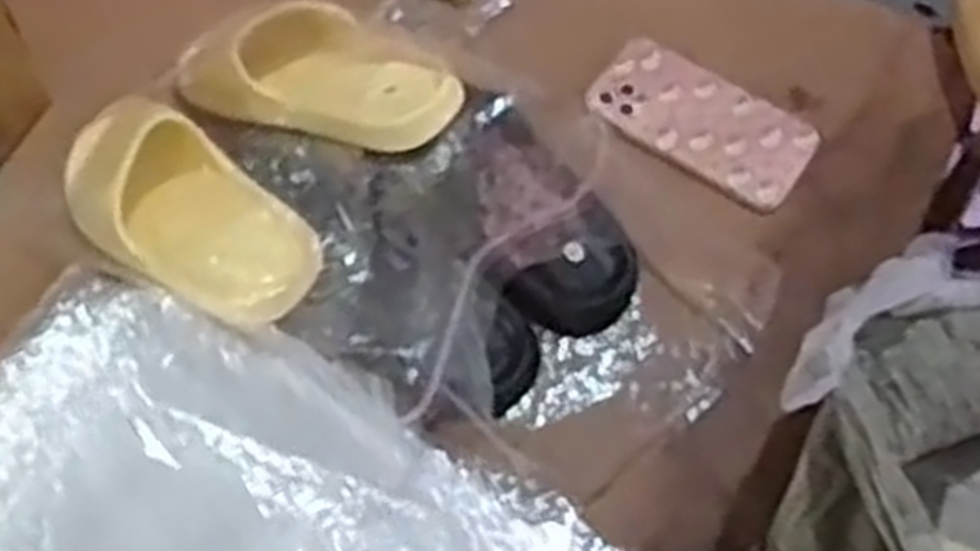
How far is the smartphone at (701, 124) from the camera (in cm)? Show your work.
Edges: (607, 65), (801, 175)
Actual size across the view: about 16.2 cm
Size in pixels = sqrt((801 - 607)^2 + (175 - 65)^2) = 223 px
Focal length: about 1290 px
Distance from the camera = focal length * actual size / size in pixels = 1290 * 16.2 / 223 = 93.7 cm
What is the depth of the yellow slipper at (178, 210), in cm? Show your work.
Edges: (83, 128), (291, 310)
Actual size across the view: about 17.9 cm
Size in pixels = sqrt((291 - 83)^2 + (310 - 128)^2) = 276 px
Distance from the camera = focal length * actual size / size in pixels = 1290 * 17.9 / 276 = 83.7 cm
